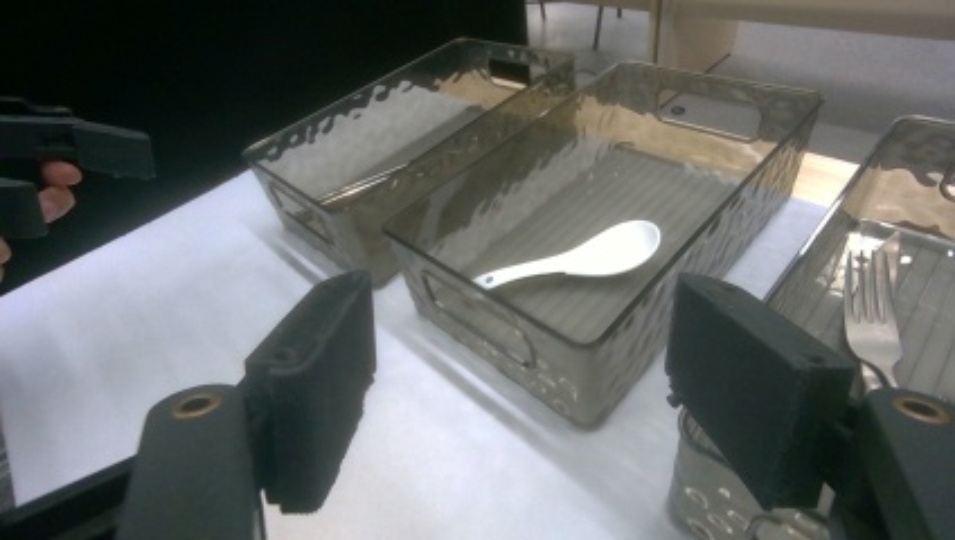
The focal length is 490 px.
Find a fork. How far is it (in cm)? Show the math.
Location: (866, 304)
Edges: (844, 322), (895, 315)
Size in pixels = √((895 − 844)² + (322 − 315)²) = 51 px
Actual size ≈ 2.8 cm
Depth = focal length × actual size ÷ size in pixels = 490 × 2.8 ÷ 51 = 26.9 cm
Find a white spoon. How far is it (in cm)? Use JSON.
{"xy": [618, 250], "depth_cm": 32.5}
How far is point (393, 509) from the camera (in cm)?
24.7
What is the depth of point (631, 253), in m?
0.32
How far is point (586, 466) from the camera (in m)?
0.25
